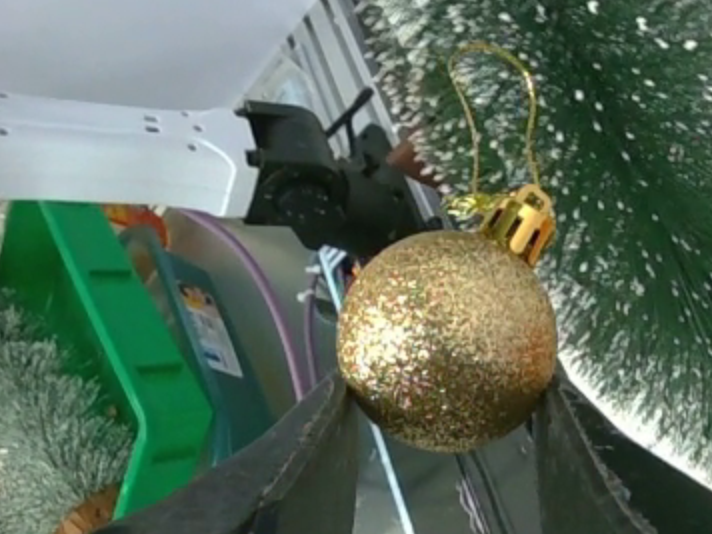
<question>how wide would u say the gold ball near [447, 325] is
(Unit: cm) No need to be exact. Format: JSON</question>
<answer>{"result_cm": 4}</answer>
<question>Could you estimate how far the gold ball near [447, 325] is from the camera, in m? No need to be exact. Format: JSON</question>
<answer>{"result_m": 0.12}</answer>
